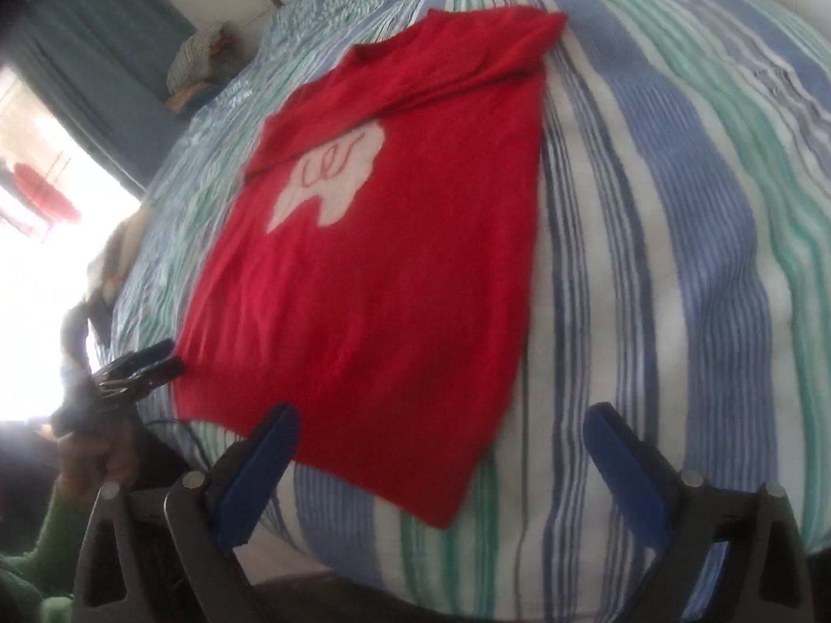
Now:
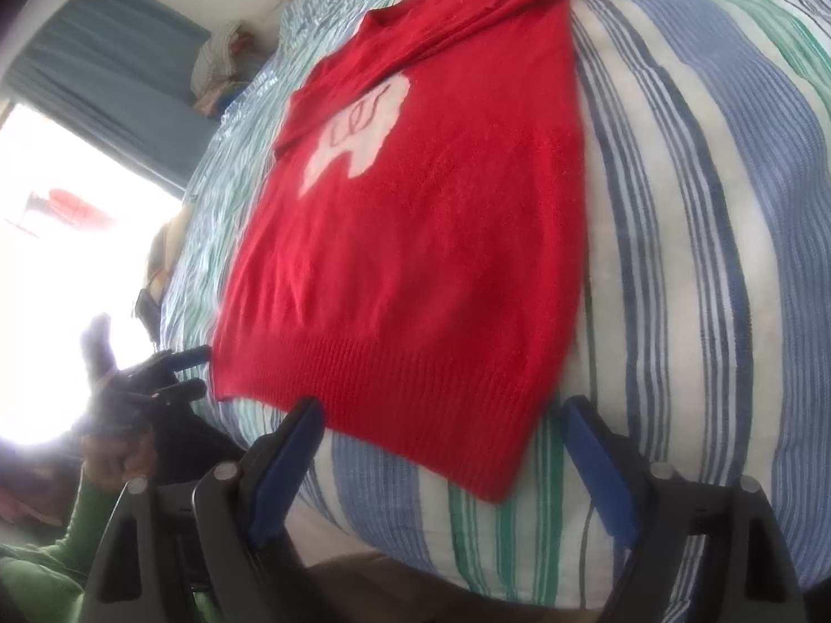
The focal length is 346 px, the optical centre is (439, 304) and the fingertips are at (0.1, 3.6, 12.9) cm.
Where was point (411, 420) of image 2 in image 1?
[369, 456]
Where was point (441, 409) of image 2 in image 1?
[396, 449]
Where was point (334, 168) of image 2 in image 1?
[304, 211]
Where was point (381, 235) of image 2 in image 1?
[347, 290]
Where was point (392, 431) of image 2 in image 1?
[352, 464]
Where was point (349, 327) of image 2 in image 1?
[313, 371]
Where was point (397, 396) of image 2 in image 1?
[357, 434]
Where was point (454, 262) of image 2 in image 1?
[413, 326]
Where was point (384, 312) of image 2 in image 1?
[347, 362]
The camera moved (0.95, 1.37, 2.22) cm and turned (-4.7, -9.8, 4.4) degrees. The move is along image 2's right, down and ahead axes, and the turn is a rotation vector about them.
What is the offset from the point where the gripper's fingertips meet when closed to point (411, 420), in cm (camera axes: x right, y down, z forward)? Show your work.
In image 1: (369, 456)
Lens distortion: too large to triangulate
Depth ≈ 12.6 cm
Right of the camera ≈ -1.1 cm
Down from the camera ≈ 4.4 cm
From the fingertips = (right, down, depth) - fingertips = (-1.1, 4.4, 12.6) - (0.1, 3.6, 12.9) = (-1.2, 0.8, -0.3) cm
Would the fingertips close on that exact spot? yes
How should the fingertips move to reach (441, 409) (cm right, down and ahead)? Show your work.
In image 1: (396, 449)
Lens distortion: too large to triangulate
Depth ≈ 12.1 cm
Right of the camera = (x - centre x) × depth / focal length = (441 - 439) × 12.1 / 346 = 0.1 cm
Down from the camera = (y - centre y) × depth / focal length = (409 - 304) × 12.1 / 346 = 3.7 cm
From the fingertips = (right, down, depth) - fingertips = (0.1, 3.7, 12.1) - (0.1, 3.6, 12.9) = (0.0, 0.1, -0.8) cm
Would the fingertips close on that exact spot? yes
